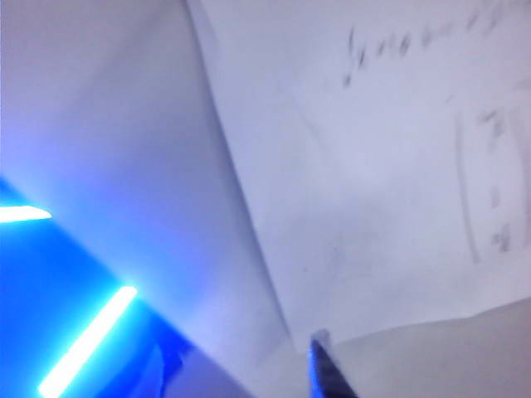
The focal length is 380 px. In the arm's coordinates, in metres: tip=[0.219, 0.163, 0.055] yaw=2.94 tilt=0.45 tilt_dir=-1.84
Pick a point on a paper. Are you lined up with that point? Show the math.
Paper: at (375, 118)
Spot straight below the gripper: (243, 293)
Gap right in the image ≈ 0.042 m
Gap up in the image ≈ 0.061 m
Image right, in the arm's axes = (cos(yaw), sin(yaw)) = (cos(2.94), sin(2.94)) = (-0.980, 0.200)
Image up, in the arm's axes = (-sin(yaw), cos(yaw)) = (-0.200, -0.980)
Move = gap right × image right + gap up × image up = 0.042 × (-0.980, 0.200) + 0.061 × (-0.200, -0.980) = (-0.053, -0.051) m
Goal = tip + move = (0.219, 0.163) + (-0.053, -0.051) = (0.166, 0.112) m
Length of the move = √((-0.053)² + (-0.051)²) = 0.074 m
Lined up (within 0.02 m)? 0.074 ≥ 0.02, so no
